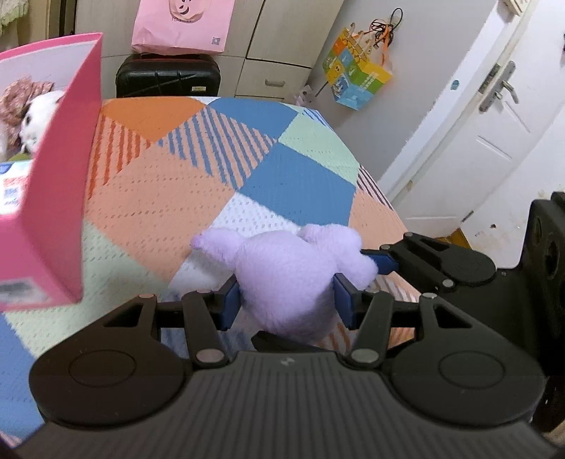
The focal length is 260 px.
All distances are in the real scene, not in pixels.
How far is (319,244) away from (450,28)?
0.820 meters

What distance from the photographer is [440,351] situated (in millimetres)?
53

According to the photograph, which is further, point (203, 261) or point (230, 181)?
point (230, 181)

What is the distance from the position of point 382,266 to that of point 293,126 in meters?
0.286

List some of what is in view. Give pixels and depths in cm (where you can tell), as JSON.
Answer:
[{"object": "patchwork bed cover", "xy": [159, 198], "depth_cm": 23.2}, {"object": "lilac plush toy", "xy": [286, 272], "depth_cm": 14.0}, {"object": "pink box", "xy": [49, 198]}]

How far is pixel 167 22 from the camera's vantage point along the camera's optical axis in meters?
0.592

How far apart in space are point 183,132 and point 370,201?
0.262 meters

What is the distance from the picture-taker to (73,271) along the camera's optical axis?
0.141 meters

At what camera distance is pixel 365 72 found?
2.383 feet

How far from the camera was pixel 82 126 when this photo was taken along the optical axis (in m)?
0.183

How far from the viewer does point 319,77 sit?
110.9 centimetres

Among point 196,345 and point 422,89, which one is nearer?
point 196,345

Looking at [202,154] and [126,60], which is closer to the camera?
[202,154]

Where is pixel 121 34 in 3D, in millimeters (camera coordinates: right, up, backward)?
(-580, 651, -619)

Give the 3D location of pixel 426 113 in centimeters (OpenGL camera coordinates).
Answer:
(42.1, 31.3, -66.2)

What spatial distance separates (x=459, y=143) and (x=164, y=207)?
94.4 cm

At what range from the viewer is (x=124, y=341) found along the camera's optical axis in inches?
2.23

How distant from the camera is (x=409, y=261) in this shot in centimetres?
16.6
